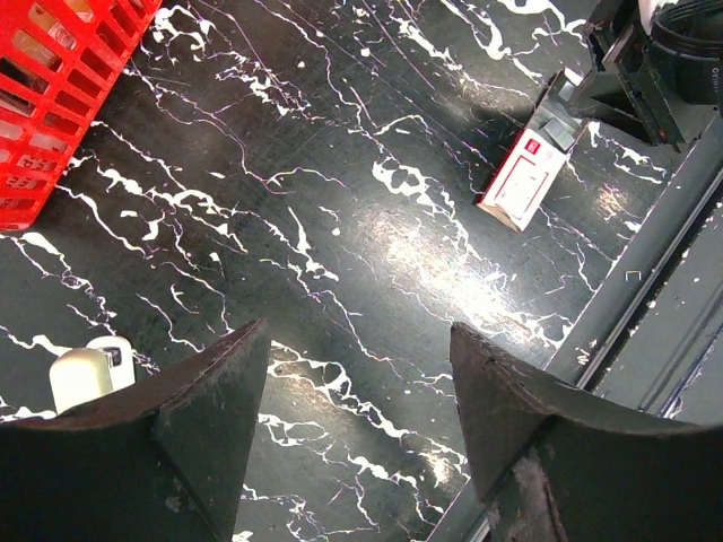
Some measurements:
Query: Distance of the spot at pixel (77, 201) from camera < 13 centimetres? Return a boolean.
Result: false
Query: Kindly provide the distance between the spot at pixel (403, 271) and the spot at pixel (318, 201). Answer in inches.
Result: 3.3 inches
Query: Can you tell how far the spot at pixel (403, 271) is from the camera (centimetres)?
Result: 33.5 centimetres
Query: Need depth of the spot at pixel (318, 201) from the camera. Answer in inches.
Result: 12.9 inches
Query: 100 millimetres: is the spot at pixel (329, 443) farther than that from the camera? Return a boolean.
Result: true
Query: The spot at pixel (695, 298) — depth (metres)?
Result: 0.357 metres
